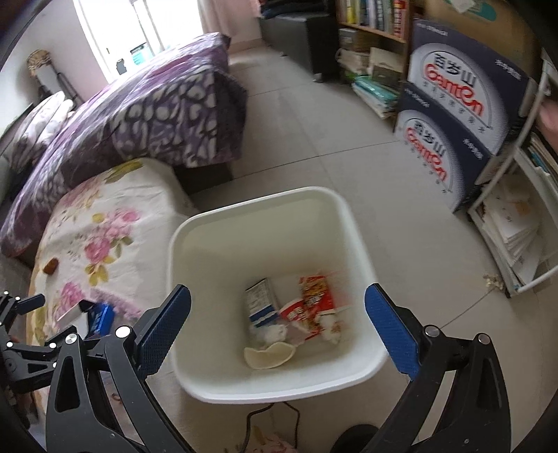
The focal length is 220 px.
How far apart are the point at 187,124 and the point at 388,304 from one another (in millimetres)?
463

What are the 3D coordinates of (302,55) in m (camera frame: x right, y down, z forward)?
(0.124, -0.930, 0.881)

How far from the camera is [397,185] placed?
1.818 feet

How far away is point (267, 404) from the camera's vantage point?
325 millimetres

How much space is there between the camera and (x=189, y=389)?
159mm

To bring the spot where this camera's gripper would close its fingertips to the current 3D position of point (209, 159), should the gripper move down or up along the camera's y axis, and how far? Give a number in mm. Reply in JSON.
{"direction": "up", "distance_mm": 190}

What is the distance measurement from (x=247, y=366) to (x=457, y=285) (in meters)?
0.512

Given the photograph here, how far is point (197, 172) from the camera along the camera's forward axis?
0.587 metres

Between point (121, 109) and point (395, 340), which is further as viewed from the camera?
point (121, 109)

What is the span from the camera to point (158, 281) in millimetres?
229

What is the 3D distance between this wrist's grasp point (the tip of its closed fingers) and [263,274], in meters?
0.306

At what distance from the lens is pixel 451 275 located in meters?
0.403

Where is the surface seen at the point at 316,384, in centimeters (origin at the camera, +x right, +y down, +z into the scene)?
(3.5, 14.5, 15.8)

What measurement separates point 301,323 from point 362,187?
1.312 ft

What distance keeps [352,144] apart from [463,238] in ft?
1.532

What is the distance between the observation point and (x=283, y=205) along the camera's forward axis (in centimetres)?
26.6

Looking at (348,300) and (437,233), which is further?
(437,233)

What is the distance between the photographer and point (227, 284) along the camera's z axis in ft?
1.245

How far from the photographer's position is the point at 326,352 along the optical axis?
359 mm

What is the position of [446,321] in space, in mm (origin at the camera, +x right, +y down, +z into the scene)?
(391, 219, 354)

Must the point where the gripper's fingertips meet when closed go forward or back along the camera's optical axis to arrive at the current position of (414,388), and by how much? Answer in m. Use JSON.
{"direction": "back", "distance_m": 0.090}

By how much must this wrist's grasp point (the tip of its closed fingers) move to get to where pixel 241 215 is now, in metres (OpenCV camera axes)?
(-0.049, -0.052, 0.138)

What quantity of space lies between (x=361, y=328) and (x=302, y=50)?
1215mm

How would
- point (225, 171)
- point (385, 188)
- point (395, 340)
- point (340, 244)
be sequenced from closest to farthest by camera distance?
point (395, 340)
point (340, 244)
point (385, 188)
point (225, 171)

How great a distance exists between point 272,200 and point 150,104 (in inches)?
15.56

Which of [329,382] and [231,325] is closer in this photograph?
[329,382]

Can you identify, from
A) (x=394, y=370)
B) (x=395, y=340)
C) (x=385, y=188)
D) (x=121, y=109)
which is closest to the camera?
(x=395, y=340)
